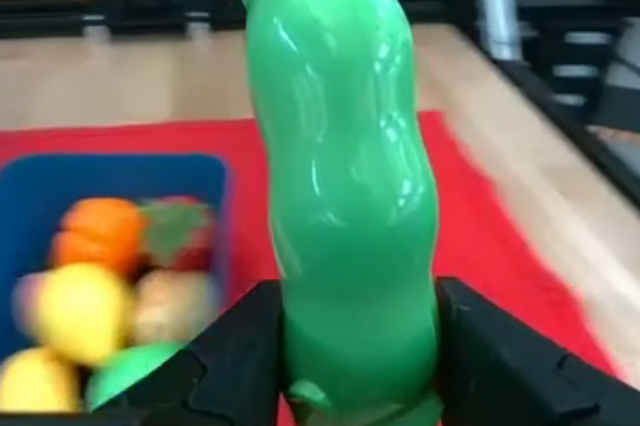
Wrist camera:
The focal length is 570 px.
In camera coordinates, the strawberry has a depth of 28.1 cm.
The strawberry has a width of 3.4 cm.
